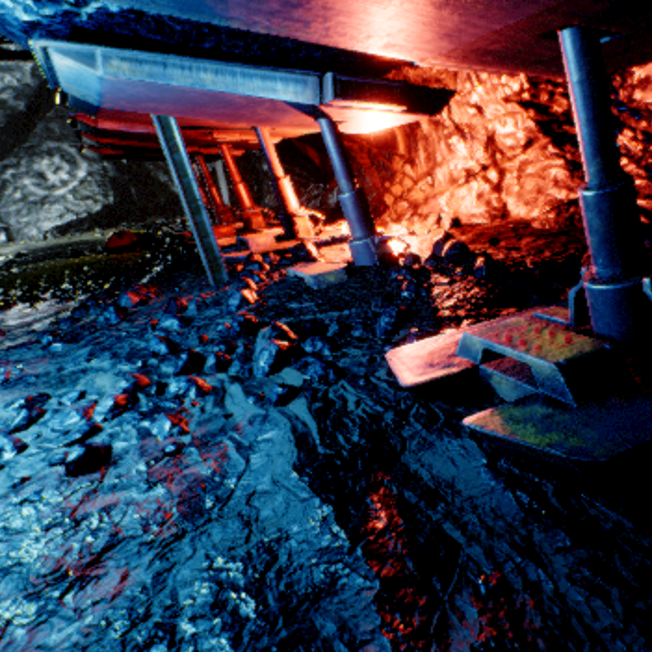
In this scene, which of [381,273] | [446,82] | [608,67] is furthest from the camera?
[446,82]

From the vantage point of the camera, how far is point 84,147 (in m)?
13.8

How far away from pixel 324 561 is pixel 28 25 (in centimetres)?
405

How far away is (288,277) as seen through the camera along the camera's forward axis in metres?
6.04

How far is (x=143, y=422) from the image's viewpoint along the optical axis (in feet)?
11.7

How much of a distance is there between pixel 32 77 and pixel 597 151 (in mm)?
20482

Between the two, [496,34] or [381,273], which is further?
[381,273]

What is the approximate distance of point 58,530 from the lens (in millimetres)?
2576

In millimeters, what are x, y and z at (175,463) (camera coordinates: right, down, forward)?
(-694, 662, 2965)

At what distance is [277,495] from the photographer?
2.46 metres

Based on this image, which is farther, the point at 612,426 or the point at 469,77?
the point at 469,77

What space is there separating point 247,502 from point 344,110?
3.55 meters

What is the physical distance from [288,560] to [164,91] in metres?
3.84

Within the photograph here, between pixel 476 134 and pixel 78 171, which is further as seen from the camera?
pixel 78 171

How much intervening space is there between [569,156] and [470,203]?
185 centimetres

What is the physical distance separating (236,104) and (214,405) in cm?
267

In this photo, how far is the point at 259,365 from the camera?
13.2ft

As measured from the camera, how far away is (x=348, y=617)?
5.62 ft

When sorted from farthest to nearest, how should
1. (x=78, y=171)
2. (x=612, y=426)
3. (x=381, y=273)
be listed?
(x=78, y=171)
(x=381, y=273)
(x=612, y=426)

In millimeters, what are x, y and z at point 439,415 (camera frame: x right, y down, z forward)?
(558, 429, 2790)

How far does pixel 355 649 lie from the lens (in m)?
1.60

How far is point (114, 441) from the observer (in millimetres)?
3417

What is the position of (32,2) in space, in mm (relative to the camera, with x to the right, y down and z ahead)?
(-1763, -1989, 4001)
